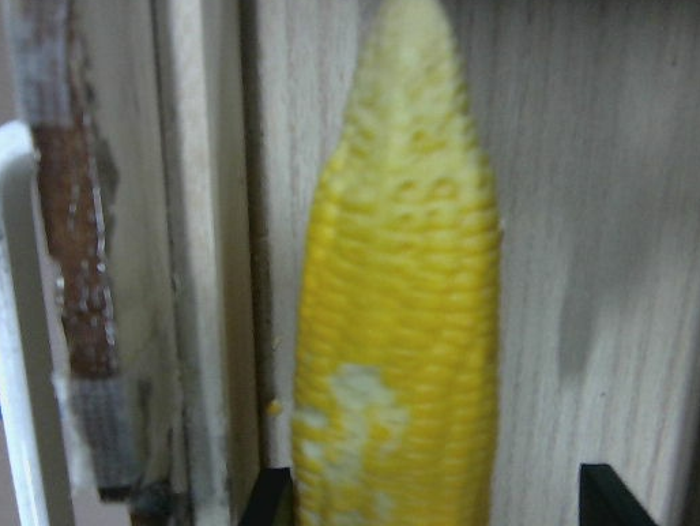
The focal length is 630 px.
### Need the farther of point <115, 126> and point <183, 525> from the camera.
Point <183, 525>

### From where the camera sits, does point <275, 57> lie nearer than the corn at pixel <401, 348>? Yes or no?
No

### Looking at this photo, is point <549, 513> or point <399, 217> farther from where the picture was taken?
Point <549, 513>

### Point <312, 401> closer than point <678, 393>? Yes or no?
Yes

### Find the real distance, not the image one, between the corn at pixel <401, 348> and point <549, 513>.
5.9 inches

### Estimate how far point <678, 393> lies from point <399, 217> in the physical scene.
6.2 inches

